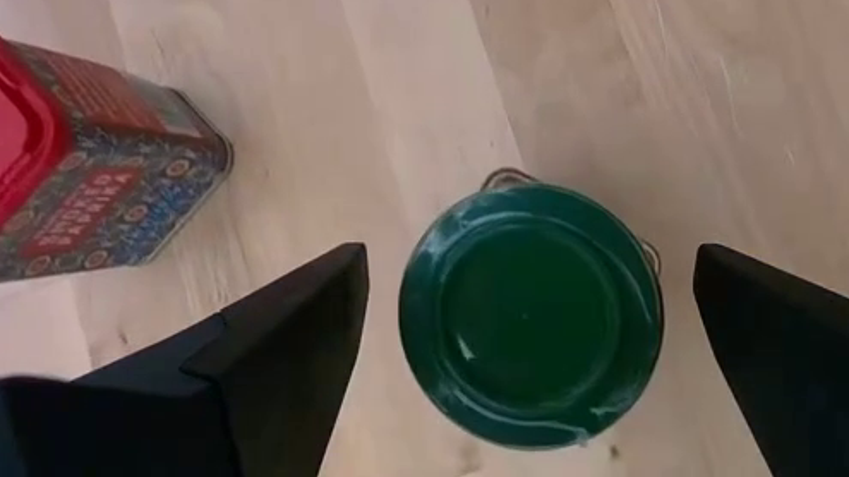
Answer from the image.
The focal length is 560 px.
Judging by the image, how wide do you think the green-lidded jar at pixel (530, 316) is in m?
0.044m.
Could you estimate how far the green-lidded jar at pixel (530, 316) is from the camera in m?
0.091m.
